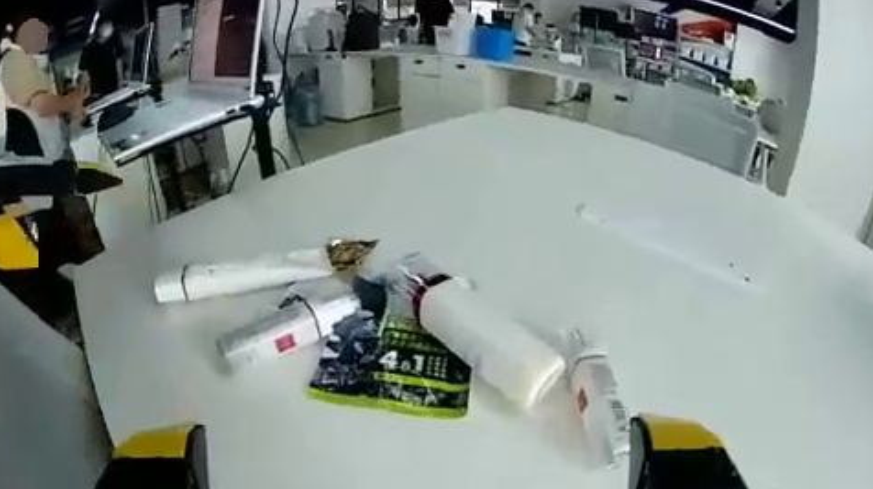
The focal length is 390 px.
The estimated width of the green packet is 4.5 inches.
The estimated depth of the green packet from the camera is 11.1 inches.
